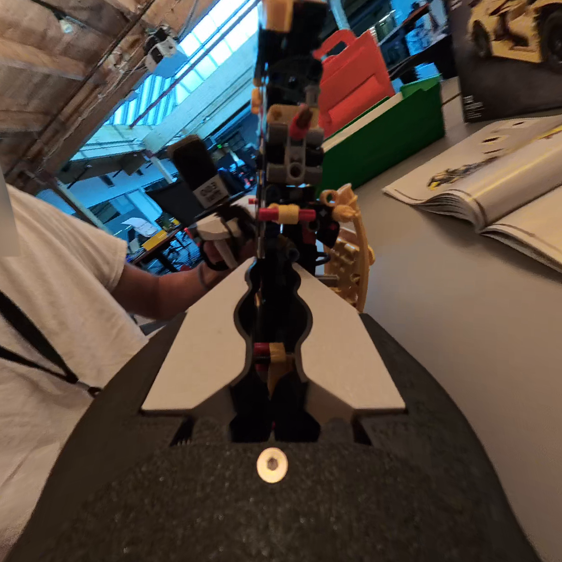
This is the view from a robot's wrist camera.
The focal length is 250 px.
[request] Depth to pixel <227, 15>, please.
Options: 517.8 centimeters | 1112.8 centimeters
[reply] 517.8 centimeters
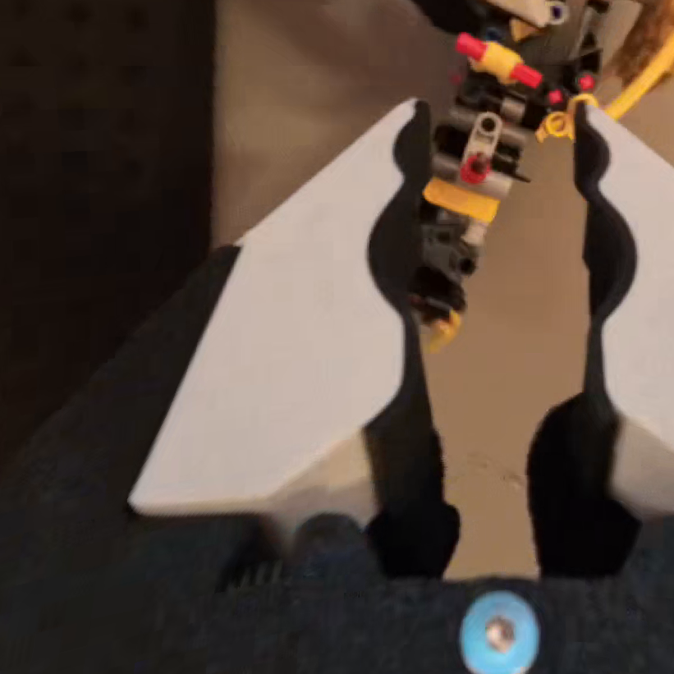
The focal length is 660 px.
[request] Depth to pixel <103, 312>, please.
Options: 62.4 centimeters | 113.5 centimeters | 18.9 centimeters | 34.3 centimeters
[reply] 34.3 centimeters
